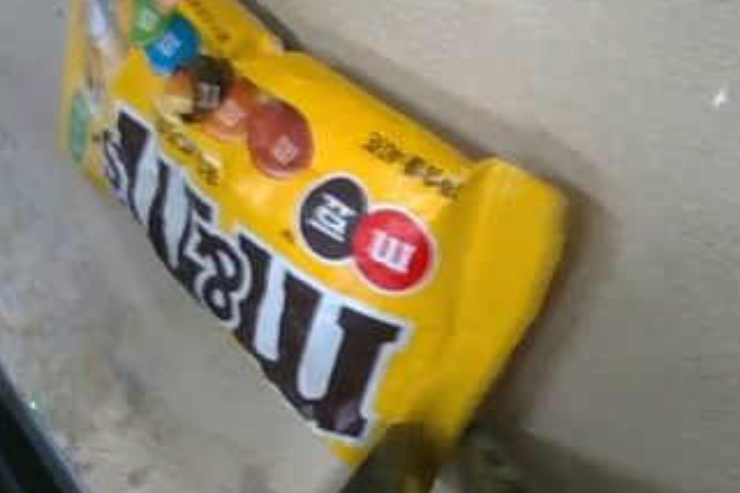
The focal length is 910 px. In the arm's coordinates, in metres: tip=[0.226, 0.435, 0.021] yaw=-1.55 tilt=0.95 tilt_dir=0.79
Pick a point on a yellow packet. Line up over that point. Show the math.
Yellow packet: pixel (380, 265)
Spot straight below the gripper: (462, 429)
Offset right in the picture ~ 0.001 m
Offset up in the picture ~ 0.031 m
Picture right, in the arm's axes = (cos(yaw), sin(yaw)) = (cos(-1.55), sin(-1.55)) = (0.021, -1.000)
Picture up, in the arm's axes = (-sin(yaw), cos(yaw)) = (1.000, 0.021)
Move = offset right * picture right + offset up * picture up = 0.001 * (0.021, -1.000) + 0.031 * (1.000, 0.021) = (0.031, 0.000) m
Target = tip + move = (0.226, 0.435) + (0.031, 0.000) = (0.257, 0.435) m
Distance to move = sqrt(0.031**2 + 0.000**2) = 0.031 m
Lined up already (within 0.02 m)? 0.031 >= 0.02, so no
